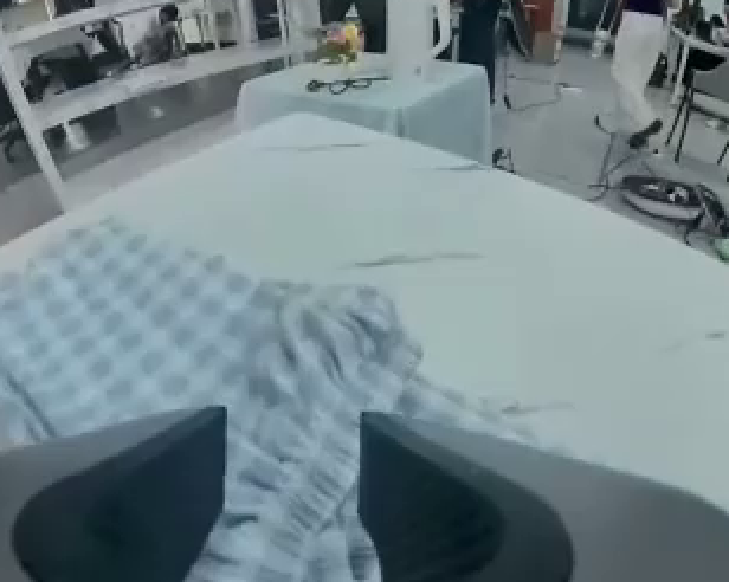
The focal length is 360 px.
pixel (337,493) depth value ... 6.1 inches
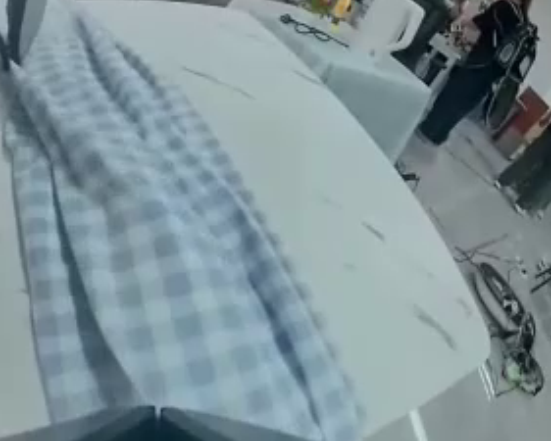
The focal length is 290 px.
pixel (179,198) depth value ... 7.9 inches
